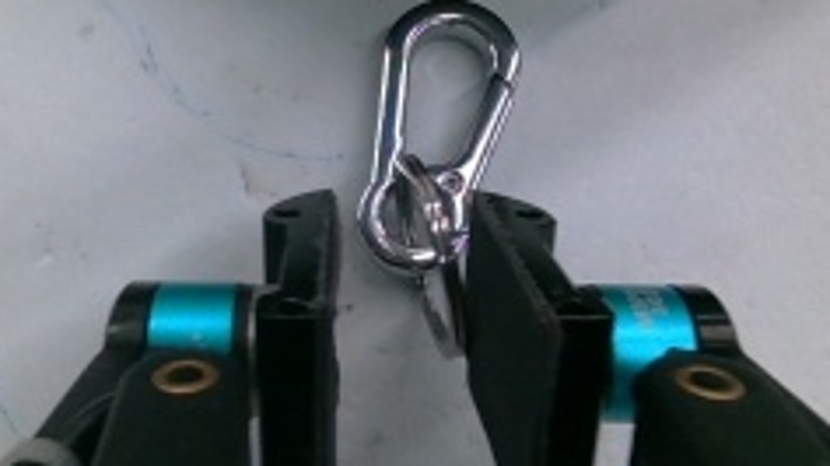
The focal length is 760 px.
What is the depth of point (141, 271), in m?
0.13
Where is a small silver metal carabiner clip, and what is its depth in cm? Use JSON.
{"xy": [418, 190], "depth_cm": 11.6}
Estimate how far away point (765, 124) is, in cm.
13.0
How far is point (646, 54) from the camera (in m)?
0.13
